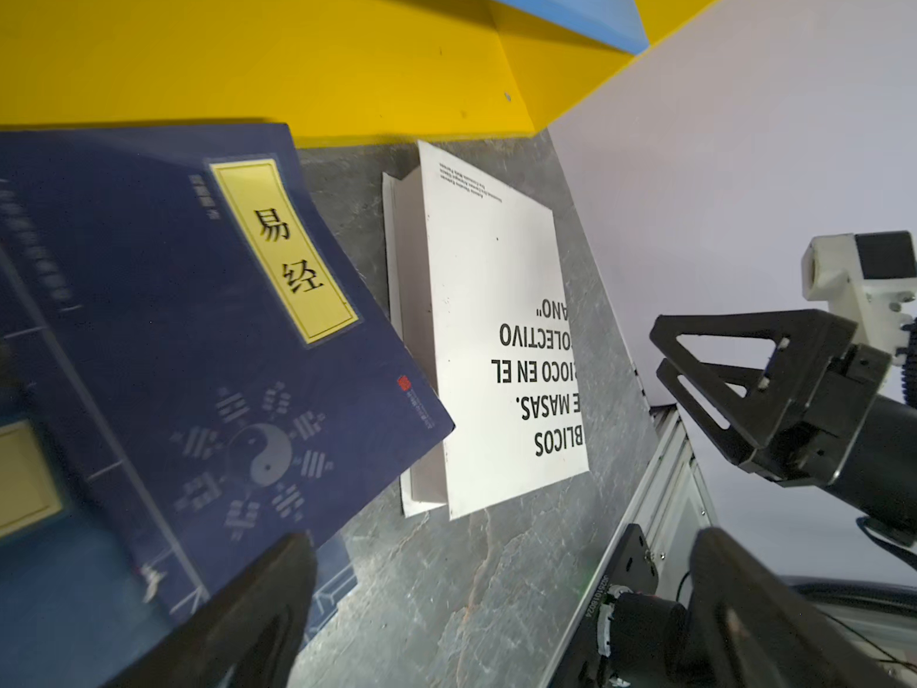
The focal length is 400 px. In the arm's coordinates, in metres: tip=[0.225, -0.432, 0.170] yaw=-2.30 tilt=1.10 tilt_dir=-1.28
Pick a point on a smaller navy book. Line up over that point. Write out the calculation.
Smaller navy book: pixel (235, 400)
Spot straight below the gripper: (300, 539)
Error right in the image ≈ -0.033 m
Error up in the image ≈ 0.051 m
Image right, in the arm's axes = (cos(yaw), sin(yaw)) = (cos(-2.30), sin(-2.30)) = (-0.666, -0.746)
Image up, in the arm's axes = (-sin(yaw), cos(yaw)) = (0.746, -0.666)
Move = error right * image right + error up * image up = -0.033 * (-0.666, -0.746) + 0.051 * (0.746, -0.666) = (0.060, -0.009) m
Target = tip + move = (0.225, -0.432) + (0.060, -0.009) = (0.285, -0.441) m
Distance to move = sqrt(0.060^2 + (-0.009)^2) = 0.061 m
Lined up to begin with (within 0.02 m)? 0.061 >= 0.02, so no
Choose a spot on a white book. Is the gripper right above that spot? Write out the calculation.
White book: pixel (478, 302)
Spot straight below the gripper: (300, 539)
Error right in the image ≈ 0.091 m
Error up in the image ≈ 0.132 m
Image right, in the arm's axes = (cos(yaw), sin(yaw)) = (cos(-2.30), sin(-2.30)) = (-0.666, -0.746)
Image up, in the arm's axes = (-sin(yaw), cos(yaw)) = (0.746, -0.666)
Move = error right * image right + error up * image up = 0.091 * (-0.666, -0.746) + 0.132 * (0.746, -0.666) = (0.038, -0.156) m
Target = tip + move = (0.225, -0.432) + (0.038, -0.156) = (0.263, -0.588) m
Distance to move = sqrt(0.038^2 + (-0.156)^2) = 0.161 m
Lined up (within 0.02 m)? 0.161 >= 0.02, so no
